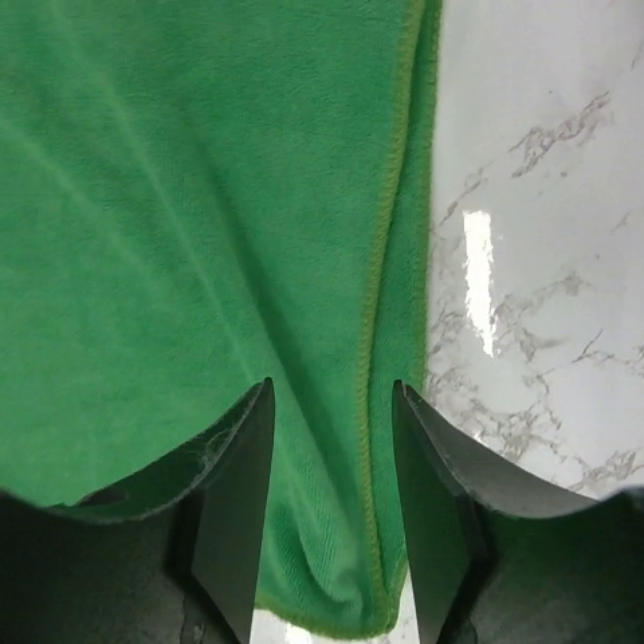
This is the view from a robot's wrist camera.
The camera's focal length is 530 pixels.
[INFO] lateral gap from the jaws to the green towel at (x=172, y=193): Left: 0.059 m.
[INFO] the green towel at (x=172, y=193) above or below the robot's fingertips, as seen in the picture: Above.
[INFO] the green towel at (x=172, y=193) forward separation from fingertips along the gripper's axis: 0.082 m.
